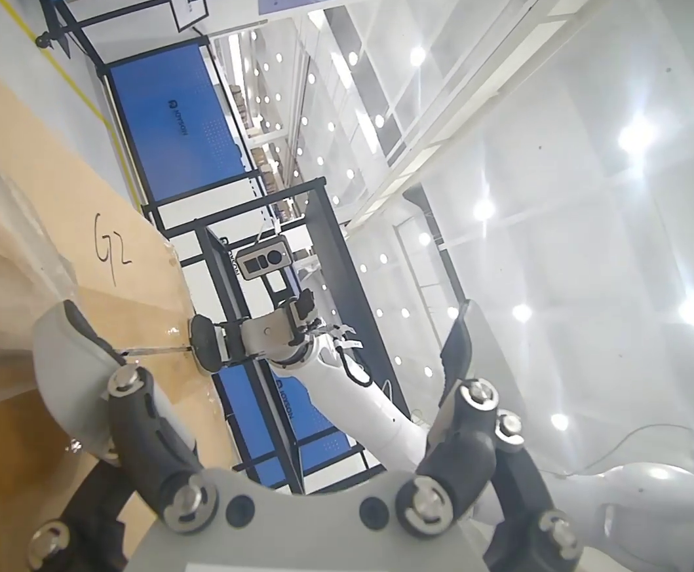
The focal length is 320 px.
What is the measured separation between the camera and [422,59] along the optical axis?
4.553 meters

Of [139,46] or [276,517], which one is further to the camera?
[139,46]

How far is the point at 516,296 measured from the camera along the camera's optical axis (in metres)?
5.051

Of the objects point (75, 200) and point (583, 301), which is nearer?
point (75, 200)

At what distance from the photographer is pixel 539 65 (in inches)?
167.03

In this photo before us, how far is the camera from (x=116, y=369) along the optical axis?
77mm

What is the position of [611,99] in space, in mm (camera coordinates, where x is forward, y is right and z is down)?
(3778, 3091, -2166)

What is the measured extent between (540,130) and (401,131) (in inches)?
74.75

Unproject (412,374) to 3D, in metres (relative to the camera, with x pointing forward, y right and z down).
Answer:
(6.349, 1.286, 1.749)

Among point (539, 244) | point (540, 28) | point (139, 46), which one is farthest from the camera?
point (539, 244)

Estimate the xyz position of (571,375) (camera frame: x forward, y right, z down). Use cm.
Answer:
(454.0, 309.0, 122.6)

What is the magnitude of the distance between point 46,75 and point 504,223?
17.794 feet

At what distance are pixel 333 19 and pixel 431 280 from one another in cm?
437.9

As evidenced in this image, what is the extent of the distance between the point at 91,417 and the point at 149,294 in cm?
16.7

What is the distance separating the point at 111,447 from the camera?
7.2cm

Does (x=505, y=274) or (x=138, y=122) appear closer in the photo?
(x=138, y=122)

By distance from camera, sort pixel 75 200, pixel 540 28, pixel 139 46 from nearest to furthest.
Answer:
pixel 75 200 → pixel 139 46 → pixel 540 28

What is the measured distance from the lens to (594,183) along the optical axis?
411.6 cm

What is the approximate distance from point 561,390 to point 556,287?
55.64 inches

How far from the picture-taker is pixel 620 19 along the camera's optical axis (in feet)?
11.300

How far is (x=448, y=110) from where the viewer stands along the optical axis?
4616 mm

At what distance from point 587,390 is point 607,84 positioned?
3816mm

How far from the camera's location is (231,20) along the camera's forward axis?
2.760 m
